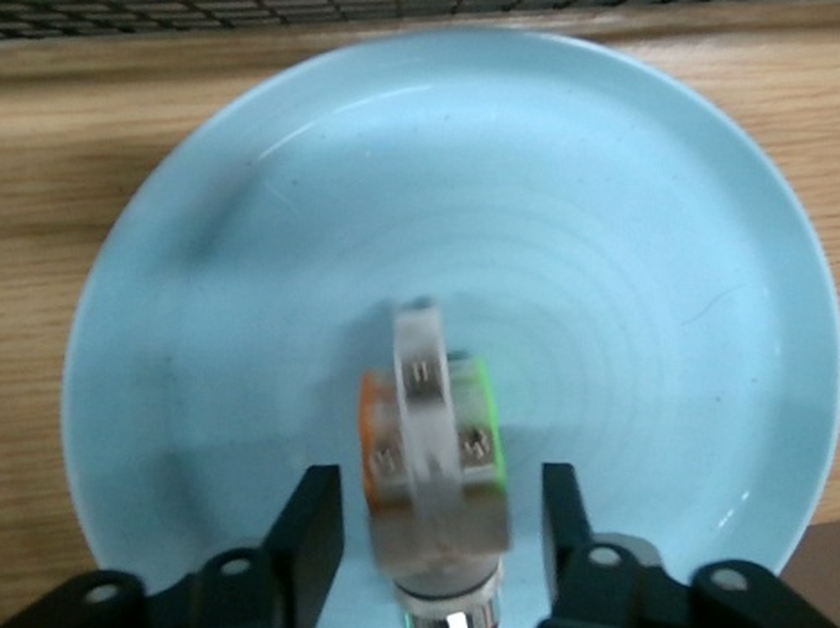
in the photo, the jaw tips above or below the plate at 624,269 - below
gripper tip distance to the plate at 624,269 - 7 centimeters
